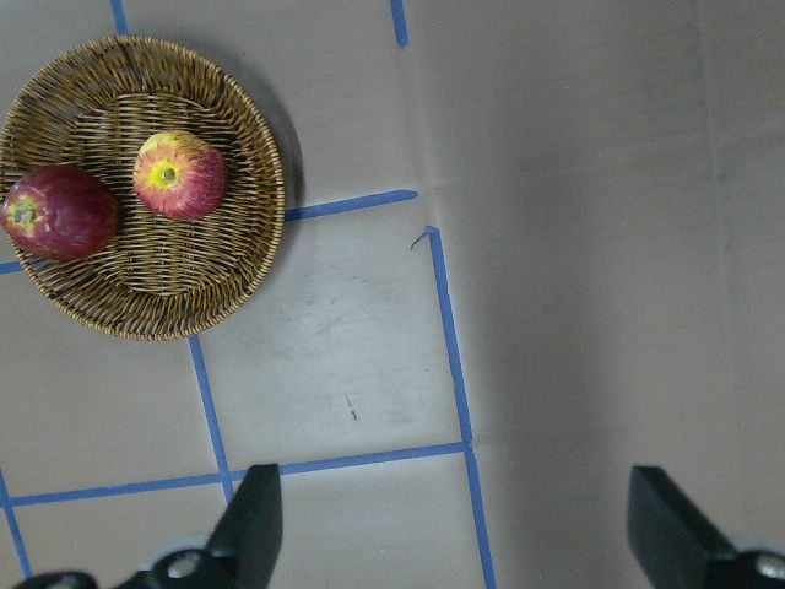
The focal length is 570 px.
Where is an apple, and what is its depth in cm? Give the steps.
Position in the image: (180, 172)
Edges: (164, 213), (197, 137)
Span in the image = sqrt((197 - 164)^2 + (213 - 137)^2) = 83 px
Real span: about 6.6 cm
Depth = focal length * real span / span in the image = 570 * 6.6 / 83 = 45.3 cm
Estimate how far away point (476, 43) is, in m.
0.47
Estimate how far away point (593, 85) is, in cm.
47.1
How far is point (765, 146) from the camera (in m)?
0.47
